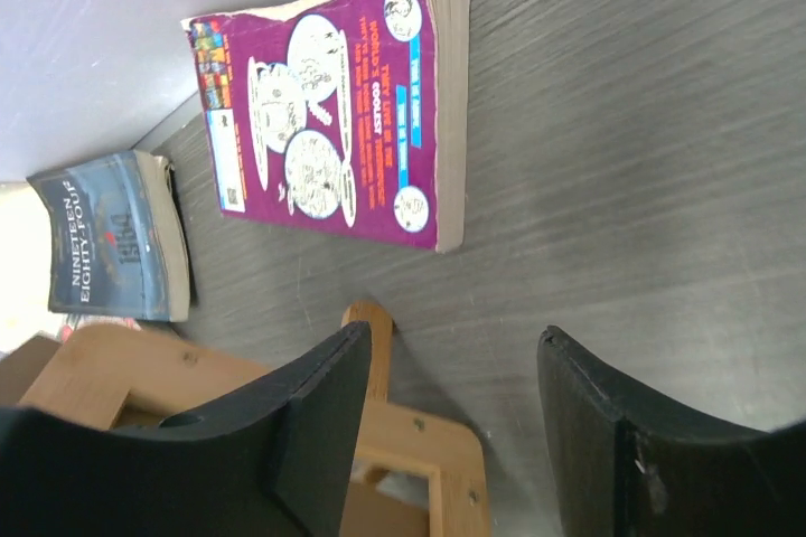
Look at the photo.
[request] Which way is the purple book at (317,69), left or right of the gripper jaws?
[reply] Left.
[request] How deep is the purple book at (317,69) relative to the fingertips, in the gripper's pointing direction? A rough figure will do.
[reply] 17 cm.
